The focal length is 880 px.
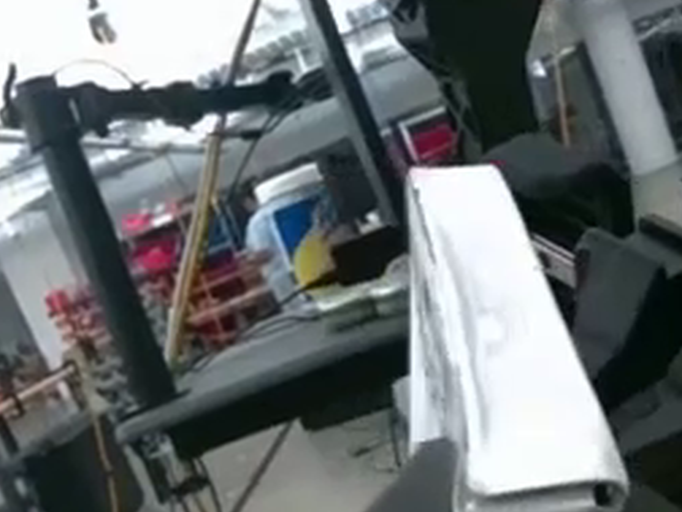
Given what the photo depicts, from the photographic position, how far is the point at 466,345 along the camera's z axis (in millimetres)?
93

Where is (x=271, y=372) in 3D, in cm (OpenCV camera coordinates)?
(-7.2, 12.6, 95.1)

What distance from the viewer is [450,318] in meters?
0.099

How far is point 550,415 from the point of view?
0.266 feet

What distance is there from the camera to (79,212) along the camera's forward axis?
3.143ft

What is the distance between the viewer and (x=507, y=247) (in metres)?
0.112

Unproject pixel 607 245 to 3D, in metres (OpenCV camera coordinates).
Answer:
(0.064, -0.003, 0.205)

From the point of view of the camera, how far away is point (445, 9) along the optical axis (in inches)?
17.72

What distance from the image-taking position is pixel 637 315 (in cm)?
19.0

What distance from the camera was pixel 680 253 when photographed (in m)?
0.203

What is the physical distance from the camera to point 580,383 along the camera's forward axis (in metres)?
0.086

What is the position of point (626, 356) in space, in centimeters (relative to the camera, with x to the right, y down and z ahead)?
(6.4, 2.2, 19.0)
